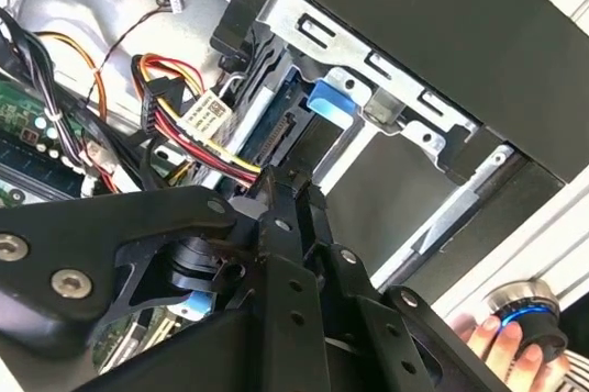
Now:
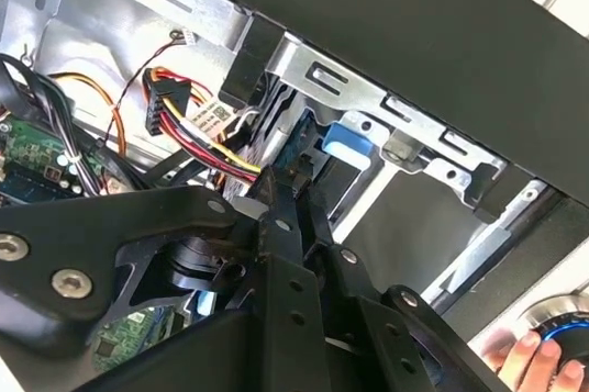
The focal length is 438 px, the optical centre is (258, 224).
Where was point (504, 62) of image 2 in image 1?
[481, 24]
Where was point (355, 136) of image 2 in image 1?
[339, 95]
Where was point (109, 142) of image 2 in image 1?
[89, 106]
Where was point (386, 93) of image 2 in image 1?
[370, 50]
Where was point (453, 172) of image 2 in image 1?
[428, 136]
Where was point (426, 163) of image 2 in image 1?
[403, 127]
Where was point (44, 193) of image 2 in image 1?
[20, 156]
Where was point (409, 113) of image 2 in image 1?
[391, 71]
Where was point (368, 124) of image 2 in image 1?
[352, 82]
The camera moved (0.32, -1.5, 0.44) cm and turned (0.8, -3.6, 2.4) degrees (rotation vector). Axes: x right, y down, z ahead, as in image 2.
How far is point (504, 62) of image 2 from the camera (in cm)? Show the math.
Same point in image 1: (481, 24)
Lens distortion: small
Without the rotation = (481, 24) rotated by (-0.8, 3.6, -2.4) degrees = (506, 15)
Disparity in y = 15 − 62 = -47 px
Pixels from centre = 15 − 224 = -209 px
Depth = (focal length × move down − pixels from centre × move ahead) ÷ disparity = (438 × (-1.5) − (-209) × 0.44) ÷ (-47) = (-657 − (-91.96)) ÷ (-47) = -565.04 ÷ (-47) = 12.0 cm
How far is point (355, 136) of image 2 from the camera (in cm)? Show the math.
Same point in image 1: (339, 95)
Lens distortion: small
Without the rotation = (339, 95) rotated by (-0.8, 3.6, -2.4) degrees = (362, 96)
Disparity in y = 96 − 136 = -40 px
Pixels from centre = 96 − 224 = -128 px
Depth = (focal length × move down − pixels from centre × move ahead) ÷ disparity = (438 × (-1.5) − (-128) × 0.44) ÷ (-40) = (-657 − (-56.32)) ÷ (-40) = -600.68 ÷ (-40) = 15.0 cm
